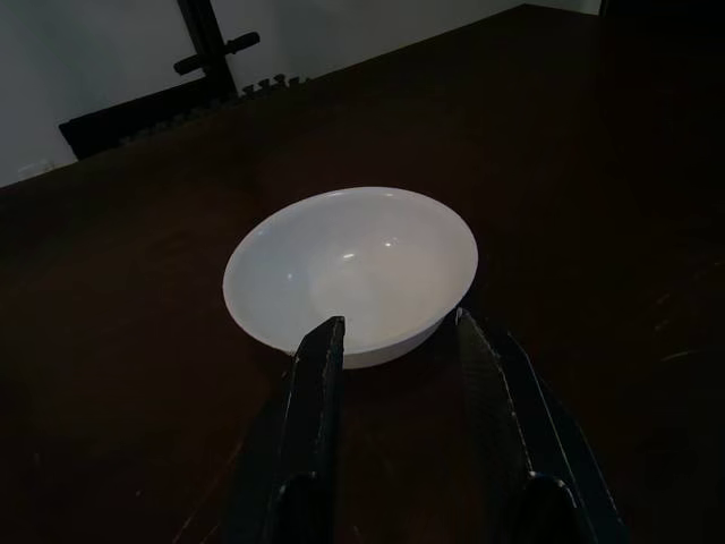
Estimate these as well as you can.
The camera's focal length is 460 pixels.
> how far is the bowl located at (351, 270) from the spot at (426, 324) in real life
9.1cm
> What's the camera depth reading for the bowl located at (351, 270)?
29.8cm
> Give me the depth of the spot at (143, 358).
27.0cm
